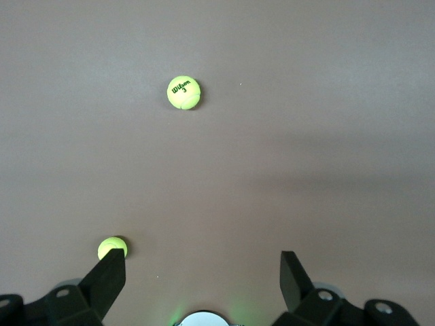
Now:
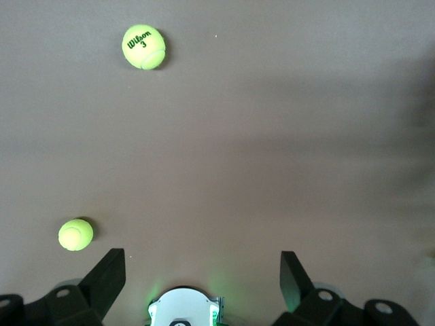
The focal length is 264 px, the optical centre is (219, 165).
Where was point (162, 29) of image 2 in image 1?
[198, 79]
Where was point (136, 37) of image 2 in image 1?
[179, 84]
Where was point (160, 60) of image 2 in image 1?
[195, 102]
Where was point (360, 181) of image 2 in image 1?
[373, 210]
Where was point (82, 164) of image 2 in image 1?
[124, 188]
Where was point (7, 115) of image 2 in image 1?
[70, 145]
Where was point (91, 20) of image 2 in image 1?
[144, 72]
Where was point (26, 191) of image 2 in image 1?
[75, 210]
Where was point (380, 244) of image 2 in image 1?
[399, 276]
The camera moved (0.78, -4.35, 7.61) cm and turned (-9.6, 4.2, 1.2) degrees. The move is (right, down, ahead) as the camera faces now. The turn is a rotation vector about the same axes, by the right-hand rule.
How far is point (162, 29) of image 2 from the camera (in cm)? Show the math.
In image 1: (198, 79)
Lens distortion: small
Corrected for the turn = (198, 79) rotated by (9.6, -4.2, -1.2) degrees = (174, 26)
Disparity in x = 174 - 162 = 12 px
Pixels from centre = 174 - 219 = -45 px
Depth = (focal length * move right - pixels from centre * move ahead) / disparity = (264 * 0.78 - (-45) * 7.61) / 12 = (205.92 - (-342.45)) / 12 = 548.37 / 12 = 45.7 cm
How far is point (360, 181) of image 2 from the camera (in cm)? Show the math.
In image 1: (373, 210)
Lens distortion: small
Corrected for the turn = (373, 210) rotated by (9.6, -4.2, -1.2) degrees = (347, 162)
Disparity in y = 162 - 181 = -19 px
Pixels from centre = 162 - 165 = -3 px
Depth = (focal length * move down - pixels from centre * move ahead) / disparity = (264 * (-4.35) - (-3) * 7.61) / (-19) = (-1148.4 - (-22.83)) / (-19) = -1125.57 / (-19) = 59.2 cm
